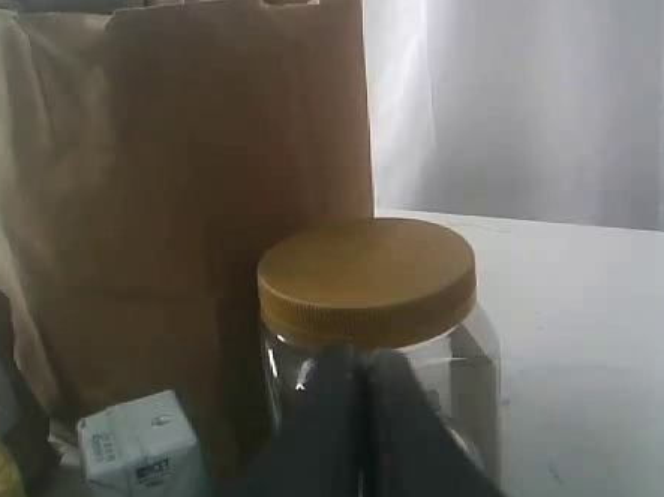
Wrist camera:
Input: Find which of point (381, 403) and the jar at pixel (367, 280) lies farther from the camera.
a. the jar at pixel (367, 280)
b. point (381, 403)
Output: a
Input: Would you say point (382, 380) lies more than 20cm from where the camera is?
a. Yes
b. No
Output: b
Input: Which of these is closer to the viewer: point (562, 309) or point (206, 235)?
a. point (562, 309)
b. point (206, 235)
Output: b
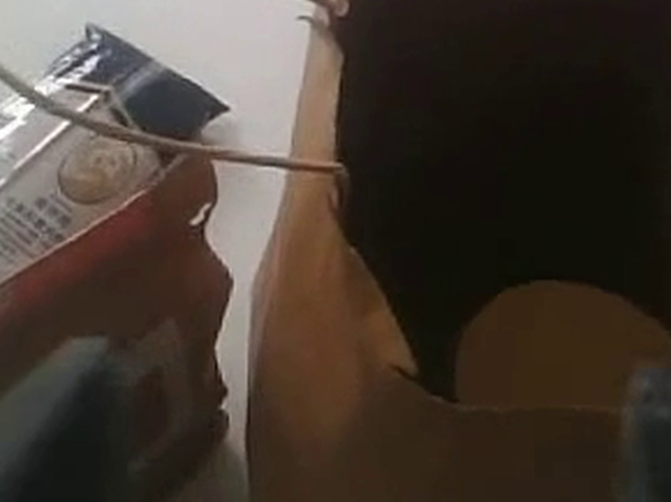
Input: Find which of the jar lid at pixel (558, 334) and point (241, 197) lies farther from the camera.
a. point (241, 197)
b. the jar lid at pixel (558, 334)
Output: a
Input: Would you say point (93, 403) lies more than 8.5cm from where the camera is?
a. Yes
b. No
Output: a
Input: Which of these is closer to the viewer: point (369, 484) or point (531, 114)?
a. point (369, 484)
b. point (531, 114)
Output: a
